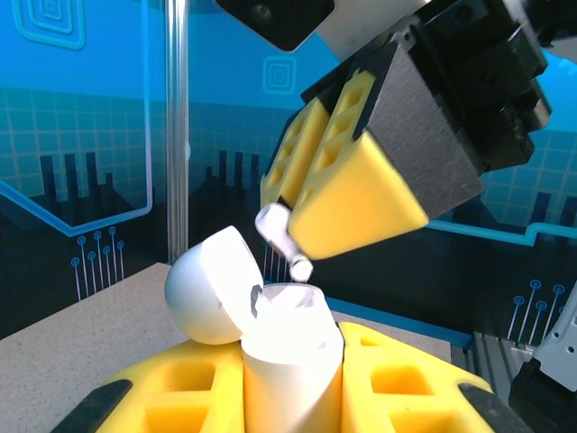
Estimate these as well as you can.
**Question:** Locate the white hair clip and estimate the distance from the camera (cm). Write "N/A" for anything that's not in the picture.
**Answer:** N/A

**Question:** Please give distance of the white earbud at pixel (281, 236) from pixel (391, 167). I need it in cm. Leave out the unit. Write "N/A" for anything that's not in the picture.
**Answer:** 4.0

